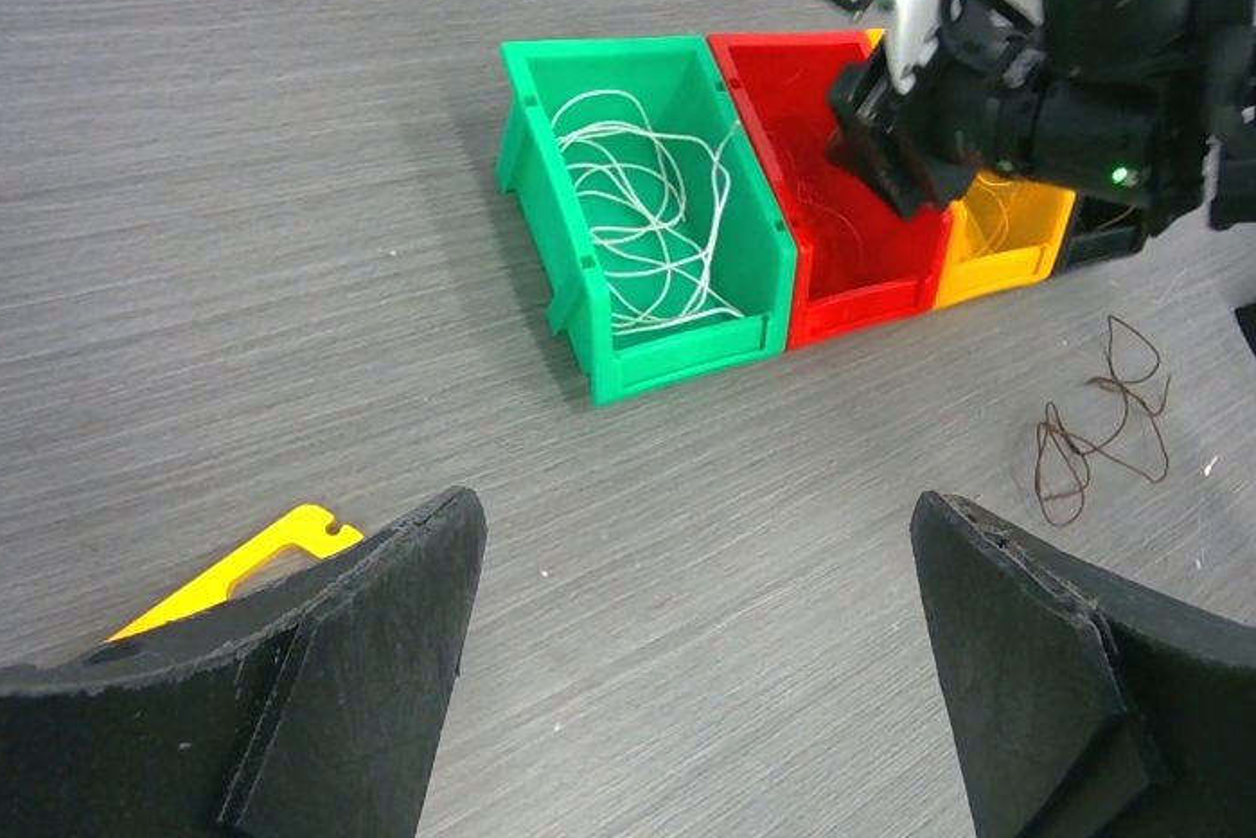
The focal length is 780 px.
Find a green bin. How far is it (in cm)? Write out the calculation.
Location: (663, 69)
Edges: (585, 39), (703, 373)
Size in pixels = sqrt((703 - 585)**2 + (373 - 39)**2) = 354 px
Real size ~ 18.6 cm
Depth = focal length * real size / size in pixels = 780 * 18.6 / 354 = 41.0 cm
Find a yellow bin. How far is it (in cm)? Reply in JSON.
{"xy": [1012, 216], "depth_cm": 57.0}
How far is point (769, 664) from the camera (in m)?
0.425
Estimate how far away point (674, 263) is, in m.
0.436
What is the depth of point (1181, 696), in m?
0.066
